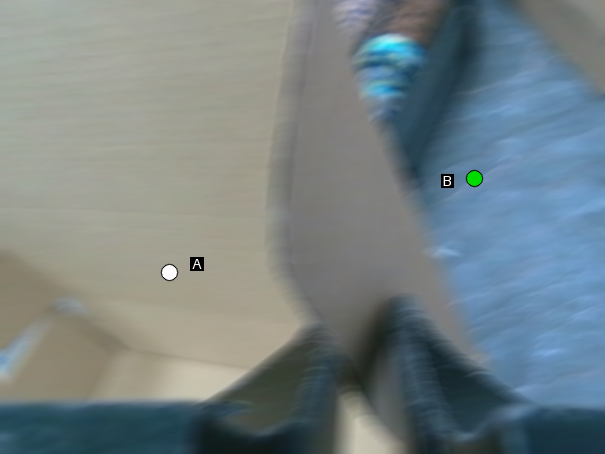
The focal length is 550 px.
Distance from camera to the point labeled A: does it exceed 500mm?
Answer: no
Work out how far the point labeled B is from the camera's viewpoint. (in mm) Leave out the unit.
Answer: 360
